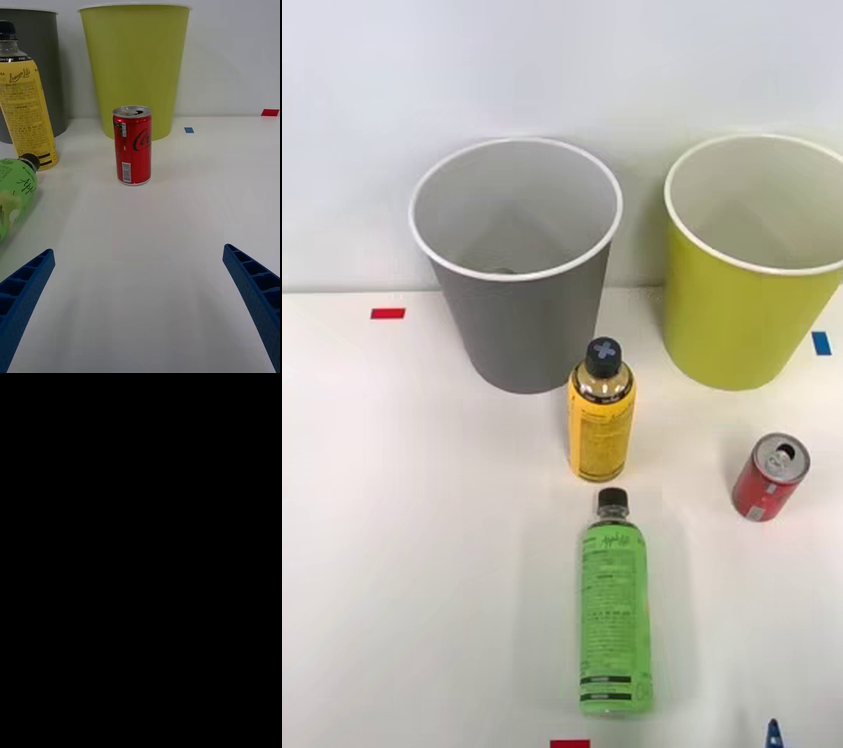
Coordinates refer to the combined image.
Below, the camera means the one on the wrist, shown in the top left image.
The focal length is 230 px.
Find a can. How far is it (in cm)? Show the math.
Pixel: (133, 144)
Opposite edges: (132, 106), (132, 184)
Size in the image = 184 - 106 = 78 px
Physical size ≈ 11.1 cm
Distance from the camera = focal length * physical size / size in the image = 230 * 11.1 / 78 = 32.7 cm
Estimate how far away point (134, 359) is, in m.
0.161
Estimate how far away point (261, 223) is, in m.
0.275
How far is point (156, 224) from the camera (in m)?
0.277
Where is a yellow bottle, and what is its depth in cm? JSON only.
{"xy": [26, 105], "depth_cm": 32.6}
